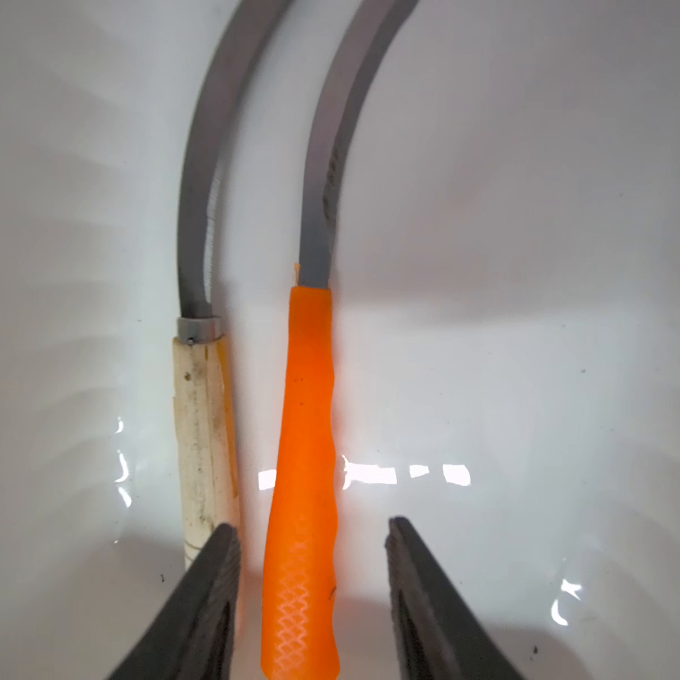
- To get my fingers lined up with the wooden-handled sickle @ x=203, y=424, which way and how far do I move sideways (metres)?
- left 0.044 metres
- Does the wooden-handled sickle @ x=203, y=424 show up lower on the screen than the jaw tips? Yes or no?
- no
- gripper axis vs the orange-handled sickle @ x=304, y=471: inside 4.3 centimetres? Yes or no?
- yes
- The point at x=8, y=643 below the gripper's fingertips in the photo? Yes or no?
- yes
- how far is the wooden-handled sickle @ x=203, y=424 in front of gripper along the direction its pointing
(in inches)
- 2.1 inches
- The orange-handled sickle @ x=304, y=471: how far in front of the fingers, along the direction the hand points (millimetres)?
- 41 millimetres
